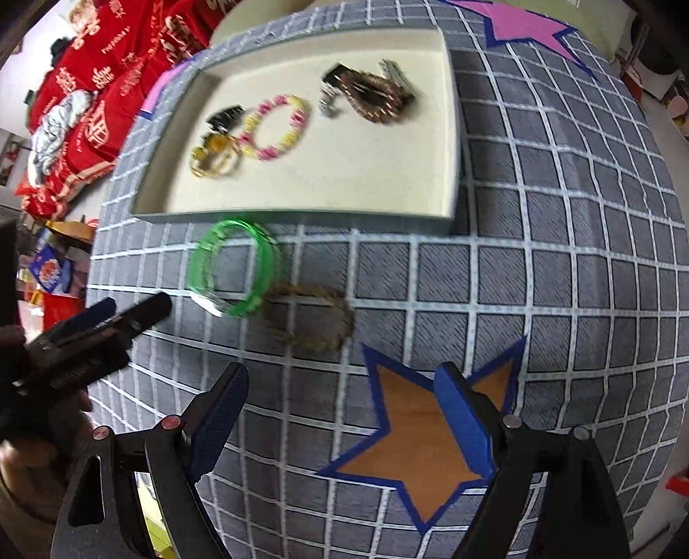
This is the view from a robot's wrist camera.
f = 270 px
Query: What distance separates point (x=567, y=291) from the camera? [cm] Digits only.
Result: 13.8
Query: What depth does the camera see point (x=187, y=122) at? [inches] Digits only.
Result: 9.7
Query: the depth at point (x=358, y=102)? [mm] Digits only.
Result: 180
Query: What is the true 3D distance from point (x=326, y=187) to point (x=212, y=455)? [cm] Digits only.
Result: 17.6
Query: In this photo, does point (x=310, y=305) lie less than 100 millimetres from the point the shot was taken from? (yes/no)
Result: No
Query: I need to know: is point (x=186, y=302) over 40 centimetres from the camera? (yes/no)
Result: No
